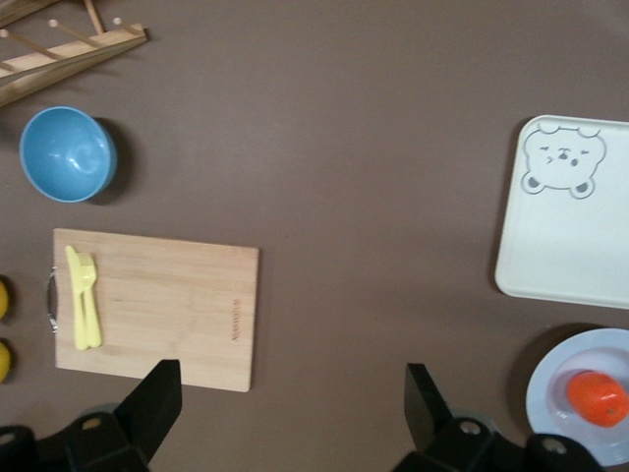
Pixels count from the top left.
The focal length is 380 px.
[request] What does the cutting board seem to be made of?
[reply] Light-coloured wood
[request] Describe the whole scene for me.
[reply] A brown tabletop is seen from above, with kitchen items spread across it and dark gripper fingers along the bottom edge. On the left are a wooden rack, a blue bowl, two partly visible yellow objects, and a cutting board with a yellow knife and fork on it. On the right are a white tray with a bear drawing and a pale plate holding a red-orange, tomato-like item.
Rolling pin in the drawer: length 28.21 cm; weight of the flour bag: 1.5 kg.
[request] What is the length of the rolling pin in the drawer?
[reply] 28.21 cm
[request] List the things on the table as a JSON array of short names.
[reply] ["wooden rack", "blue bowl", "cutting board", "yellow knife", "yellow fork", "white tray with bear drawing", "pale plate", "red-orange tomato-like item", "two yellow objects at the left edge"]
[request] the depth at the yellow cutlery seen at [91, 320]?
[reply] About 61.2 centimetres.
